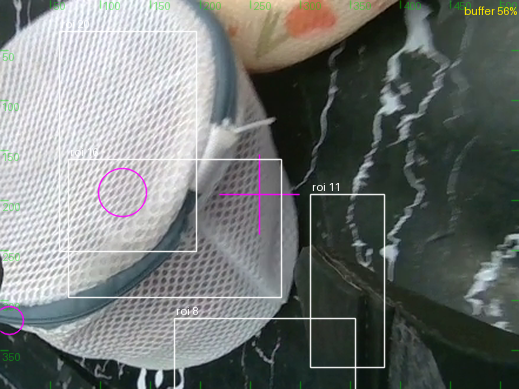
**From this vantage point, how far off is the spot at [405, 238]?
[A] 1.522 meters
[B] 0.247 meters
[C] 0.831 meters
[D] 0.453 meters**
[B]

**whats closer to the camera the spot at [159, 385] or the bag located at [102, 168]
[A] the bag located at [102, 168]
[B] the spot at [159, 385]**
[A]

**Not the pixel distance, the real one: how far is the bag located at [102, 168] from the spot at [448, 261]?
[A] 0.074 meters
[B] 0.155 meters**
[B]

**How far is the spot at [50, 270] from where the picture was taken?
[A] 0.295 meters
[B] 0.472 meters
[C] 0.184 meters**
[C]

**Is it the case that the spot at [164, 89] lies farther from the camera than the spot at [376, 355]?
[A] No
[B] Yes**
[B]

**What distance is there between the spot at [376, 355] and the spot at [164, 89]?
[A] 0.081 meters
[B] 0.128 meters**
[B]

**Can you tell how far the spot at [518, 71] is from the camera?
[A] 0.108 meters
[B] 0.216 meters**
[B]

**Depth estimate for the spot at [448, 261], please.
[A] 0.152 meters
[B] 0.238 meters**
[B]

